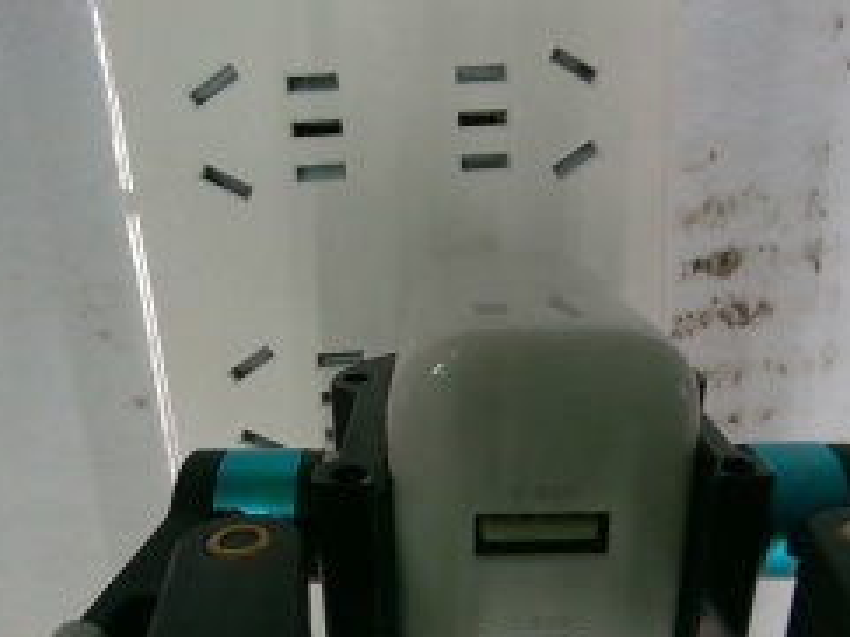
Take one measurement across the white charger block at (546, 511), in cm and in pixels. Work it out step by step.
Real size ~ 3.2 cm
Endpoints: (397, 511), (683, 511)
Size in pixels = 683 - 397 = 286 px
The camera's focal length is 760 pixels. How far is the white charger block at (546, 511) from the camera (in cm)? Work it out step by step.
Depth = focal length * real size / size in pixels = 760 * 3.2 / 286 = 8.5 cm
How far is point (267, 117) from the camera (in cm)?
11.3
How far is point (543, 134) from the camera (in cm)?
11.8
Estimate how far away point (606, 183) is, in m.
0.121
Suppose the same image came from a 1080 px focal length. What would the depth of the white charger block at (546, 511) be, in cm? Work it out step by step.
Depth = focal length * real size / size in pixels = 1080 * 3.2 / 286 = 12.1 cm
